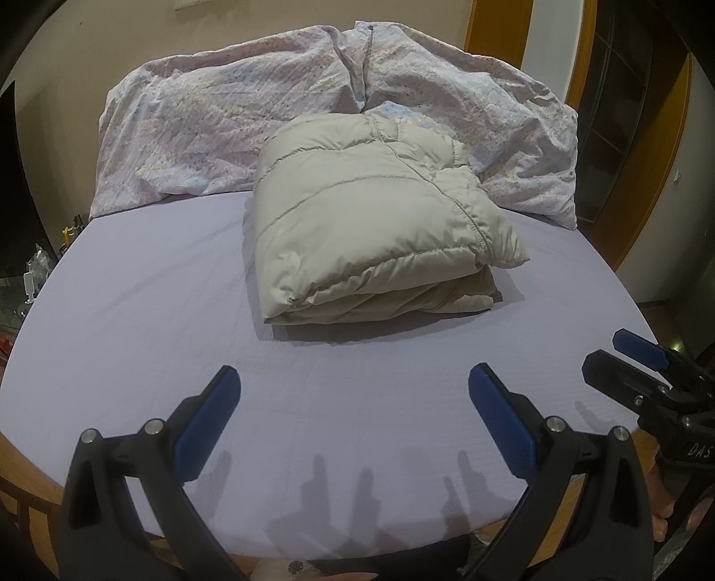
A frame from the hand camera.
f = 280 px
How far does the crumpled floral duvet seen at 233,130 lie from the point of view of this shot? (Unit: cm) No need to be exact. Around 38 cm
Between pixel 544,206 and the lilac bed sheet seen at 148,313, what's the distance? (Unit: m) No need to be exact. Around 0.74 m
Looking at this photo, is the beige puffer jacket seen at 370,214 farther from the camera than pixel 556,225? No
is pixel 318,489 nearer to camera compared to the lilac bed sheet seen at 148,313 Yes
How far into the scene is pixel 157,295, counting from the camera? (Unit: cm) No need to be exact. Around 24 cm
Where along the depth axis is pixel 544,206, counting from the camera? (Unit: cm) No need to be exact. Around 51 cm
